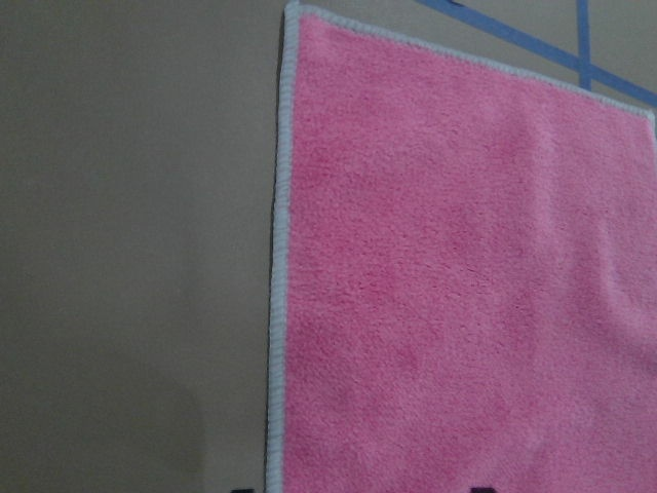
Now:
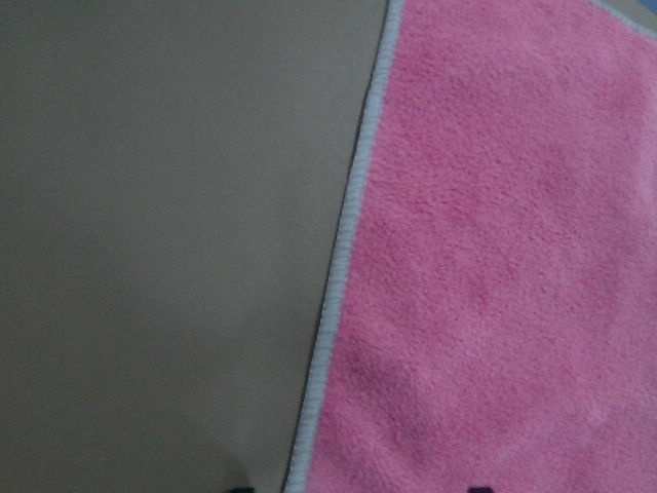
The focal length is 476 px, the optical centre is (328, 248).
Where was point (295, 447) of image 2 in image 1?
out of view
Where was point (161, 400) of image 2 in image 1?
out of view
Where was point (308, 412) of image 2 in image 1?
out of view
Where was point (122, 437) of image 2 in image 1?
out of view
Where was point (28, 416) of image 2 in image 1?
out of view
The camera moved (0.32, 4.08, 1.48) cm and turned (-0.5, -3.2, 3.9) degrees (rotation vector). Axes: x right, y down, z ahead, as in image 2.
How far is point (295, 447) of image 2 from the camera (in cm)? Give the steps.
Same point in image 1: out of view, so can't triangulate
Depth ~ 15.8 cm
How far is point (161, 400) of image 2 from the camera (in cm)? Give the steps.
Same point in image 1: out of view, so can't triangulate
Depth ~ 14.6 cm
